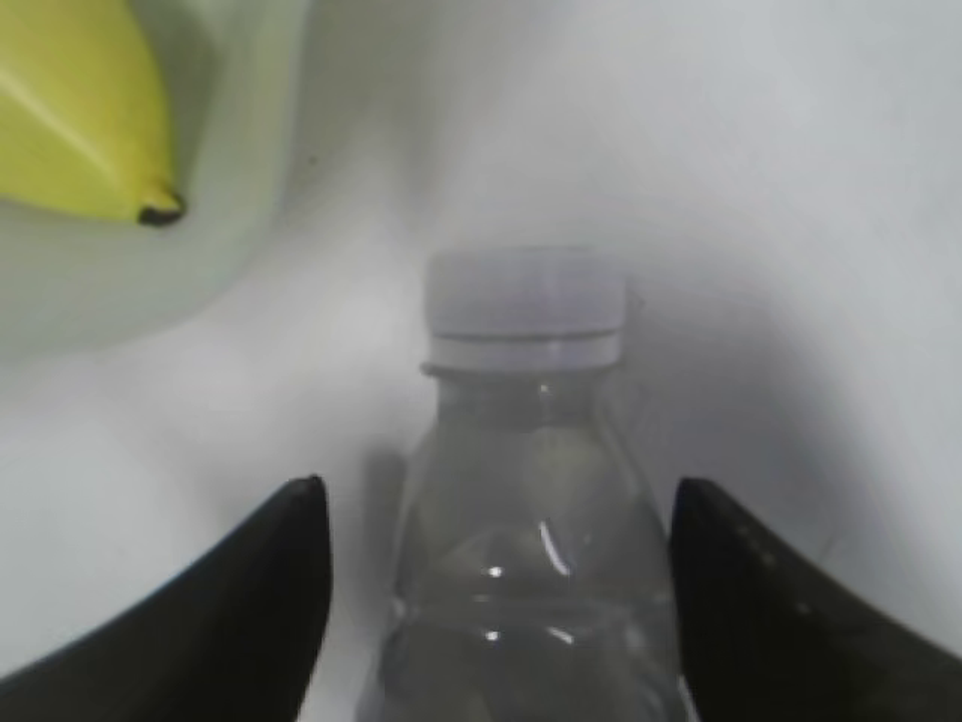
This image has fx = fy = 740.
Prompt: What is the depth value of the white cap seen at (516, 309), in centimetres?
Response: 13.9 cm

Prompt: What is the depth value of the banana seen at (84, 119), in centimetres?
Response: 9.3 cm

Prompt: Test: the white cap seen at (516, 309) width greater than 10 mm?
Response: Yes

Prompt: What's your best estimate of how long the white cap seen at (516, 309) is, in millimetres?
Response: 38 mm

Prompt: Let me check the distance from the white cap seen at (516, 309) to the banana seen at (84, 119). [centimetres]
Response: 7.6 cm

